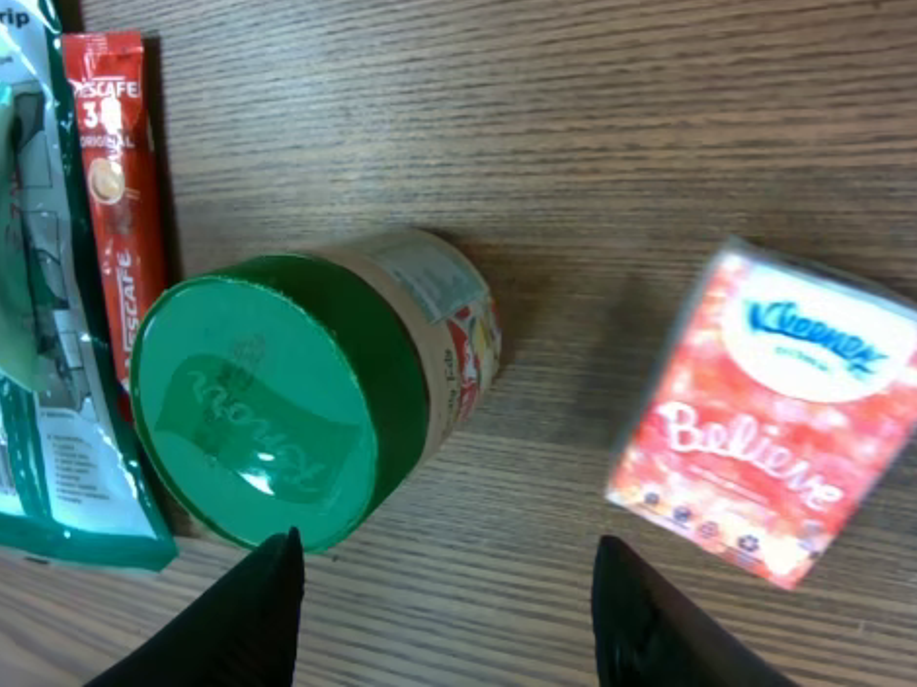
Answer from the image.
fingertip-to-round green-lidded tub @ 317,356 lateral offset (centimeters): left 2.5
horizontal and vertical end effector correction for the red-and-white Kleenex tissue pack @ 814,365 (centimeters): right 8.2; up 0.6
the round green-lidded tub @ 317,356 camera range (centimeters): 12.3
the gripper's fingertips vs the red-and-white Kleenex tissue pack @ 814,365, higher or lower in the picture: lower
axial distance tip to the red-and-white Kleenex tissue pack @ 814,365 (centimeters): 5.4
